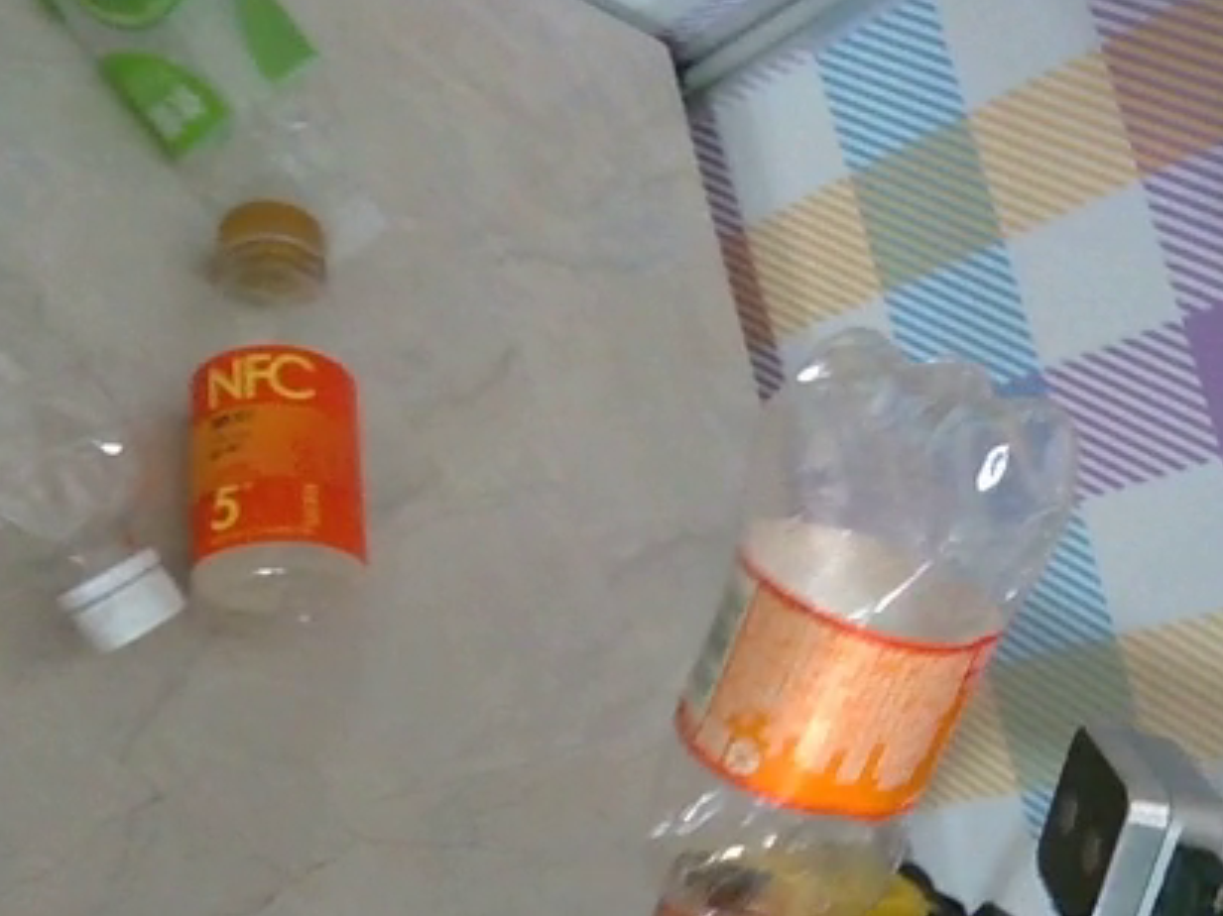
Q1. Give me the range from the camera to the orange-label bottle located at (275, 402).
A1. 39.4 centimetres

Q2. Edge to edge, how wide is the orange-label bottle located at (275, 402)?
A2. 5.5 centimetres

